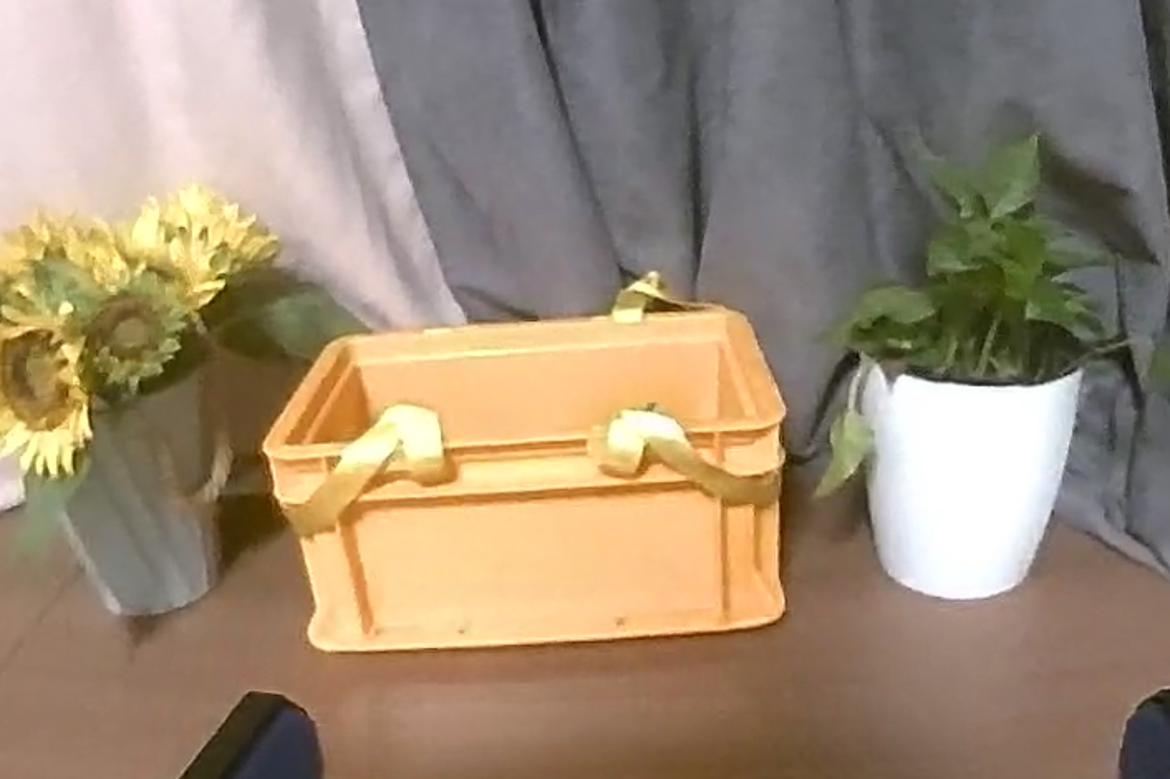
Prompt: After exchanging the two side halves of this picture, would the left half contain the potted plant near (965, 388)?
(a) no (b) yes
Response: (b) yes

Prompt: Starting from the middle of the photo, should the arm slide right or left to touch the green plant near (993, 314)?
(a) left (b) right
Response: (b) right

